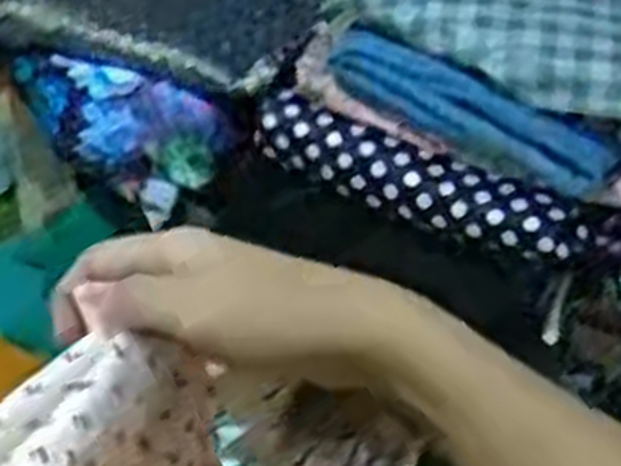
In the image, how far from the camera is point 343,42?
2.654 ft

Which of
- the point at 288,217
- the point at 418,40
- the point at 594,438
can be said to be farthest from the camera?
the point at 288,217

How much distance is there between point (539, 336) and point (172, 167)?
311mm

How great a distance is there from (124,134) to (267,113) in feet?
0.48

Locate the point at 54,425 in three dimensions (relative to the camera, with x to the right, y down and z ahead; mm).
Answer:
(-85, 64, 399)

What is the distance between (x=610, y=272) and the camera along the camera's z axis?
81.5cm

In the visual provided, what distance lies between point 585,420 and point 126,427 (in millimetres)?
158

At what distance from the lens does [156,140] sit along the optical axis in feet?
3.08

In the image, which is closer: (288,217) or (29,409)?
(29,409)

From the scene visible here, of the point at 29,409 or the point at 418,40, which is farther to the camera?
the point at 418,40

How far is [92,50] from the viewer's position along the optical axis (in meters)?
0.97

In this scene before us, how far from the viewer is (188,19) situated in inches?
38.32

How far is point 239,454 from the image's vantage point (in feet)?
3.49

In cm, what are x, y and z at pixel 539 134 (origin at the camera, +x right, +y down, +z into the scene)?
(14.1, -6.0, 76.6)

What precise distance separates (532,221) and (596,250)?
0.06 m

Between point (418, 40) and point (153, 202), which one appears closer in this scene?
point (418, 40)

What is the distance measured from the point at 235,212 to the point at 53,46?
212mm

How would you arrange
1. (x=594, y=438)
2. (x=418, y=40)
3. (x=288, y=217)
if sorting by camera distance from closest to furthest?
(x=594, y=438), (x=418, y=40), (x=288, y=217)

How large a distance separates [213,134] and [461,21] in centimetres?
23.6

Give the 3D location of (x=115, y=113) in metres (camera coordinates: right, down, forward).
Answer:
(-0.152, -0.092, 0.943)

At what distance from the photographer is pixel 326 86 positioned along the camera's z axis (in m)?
0.82

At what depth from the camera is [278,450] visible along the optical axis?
41.37 inches

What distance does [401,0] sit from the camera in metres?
0.78
